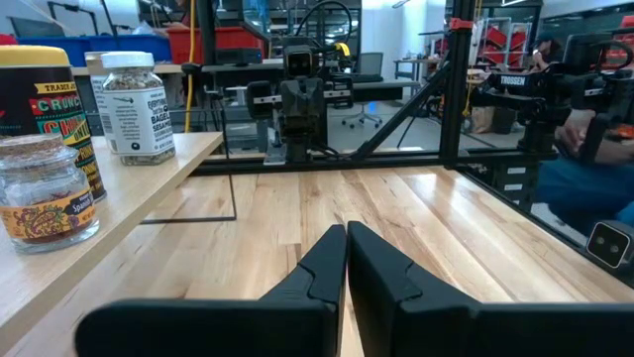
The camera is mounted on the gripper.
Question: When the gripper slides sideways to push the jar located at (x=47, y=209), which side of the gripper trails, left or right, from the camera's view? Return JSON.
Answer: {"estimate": "right"}

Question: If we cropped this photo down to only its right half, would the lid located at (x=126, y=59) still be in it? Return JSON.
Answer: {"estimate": "no"}

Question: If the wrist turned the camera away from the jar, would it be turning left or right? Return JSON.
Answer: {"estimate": "right"}

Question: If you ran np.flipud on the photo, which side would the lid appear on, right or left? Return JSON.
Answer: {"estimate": "left"}

